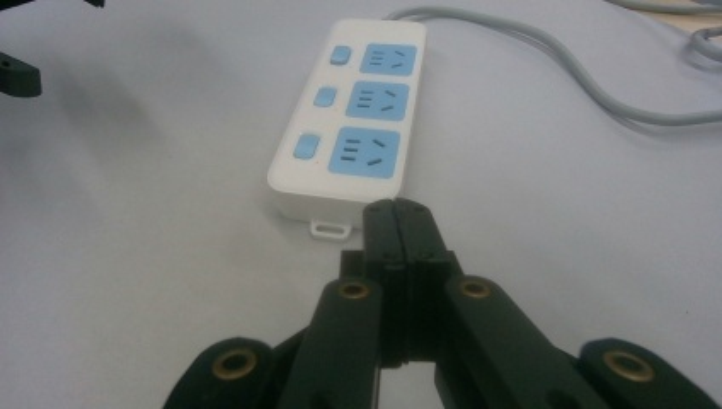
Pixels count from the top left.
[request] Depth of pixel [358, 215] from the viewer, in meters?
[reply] Estimated at 0.191 m.
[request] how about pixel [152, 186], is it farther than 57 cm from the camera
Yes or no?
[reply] no
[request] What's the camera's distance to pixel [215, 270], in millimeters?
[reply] Estimated at 197 mm.
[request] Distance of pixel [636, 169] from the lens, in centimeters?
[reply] Looks like 21.9 cm.
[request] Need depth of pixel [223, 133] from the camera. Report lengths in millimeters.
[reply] Roughly 255 mm.
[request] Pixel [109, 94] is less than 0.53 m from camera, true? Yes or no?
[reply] yes
